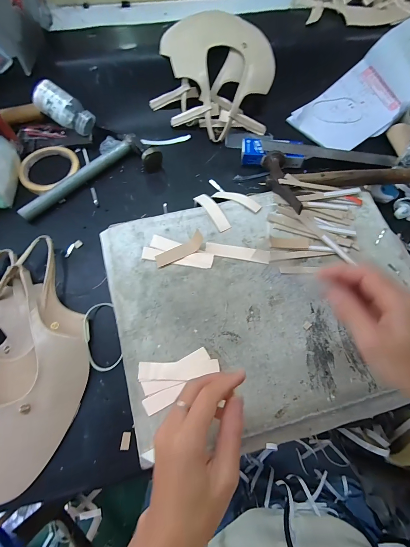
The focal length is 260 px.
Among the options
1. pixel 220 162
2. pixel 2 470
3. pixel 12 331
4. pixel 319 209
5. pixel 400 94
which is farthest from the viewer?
pixel 400 94

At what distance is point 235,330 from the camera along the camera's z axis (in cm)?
31.7

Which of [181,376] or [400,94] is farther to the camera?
[400,94]

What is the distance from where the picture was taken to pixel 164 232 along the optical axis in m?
0.368

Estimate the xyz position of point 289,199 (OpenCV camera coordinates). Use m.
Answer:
(0.120, -0.104, 0.367)

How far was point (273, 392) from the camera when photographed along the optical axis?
29.1 centimetres

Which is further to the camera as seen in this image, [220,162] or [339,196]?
[220,162]

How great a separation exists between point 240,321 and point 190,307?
64mm

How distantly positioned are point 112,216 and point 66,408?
27.0cm

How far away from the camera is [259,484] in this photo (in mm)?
356

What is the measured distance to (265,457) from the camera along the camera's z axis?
0.385 meters

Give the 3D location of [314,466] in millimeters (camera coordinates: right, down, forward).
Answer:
(153, 270, 365)

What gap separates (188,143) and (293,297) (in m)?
0.326

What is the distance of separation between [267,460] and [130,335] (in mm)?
278

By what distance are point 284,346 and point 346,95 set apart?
0.518 meters

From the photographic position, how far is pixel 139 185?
1.422 feet

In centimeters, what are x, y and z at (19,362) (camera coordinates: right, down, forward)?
(-21.8, 10.5, 30.6)

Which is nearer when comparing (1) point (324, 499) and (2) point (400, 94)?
(1) point (324, 499)

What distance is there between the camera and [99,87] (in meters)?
0.463

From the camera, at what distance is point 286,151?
0.441 m

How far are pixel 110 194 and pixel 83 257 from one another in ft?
0.383

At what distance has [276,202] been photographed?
15.27 inches

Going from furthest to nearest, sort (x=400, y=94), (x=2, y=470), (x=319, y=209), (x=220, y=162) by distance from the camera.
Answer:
(x=400, y=94) > (x=220, y=162) > (x=319, y=209) > (x=2, y=470)
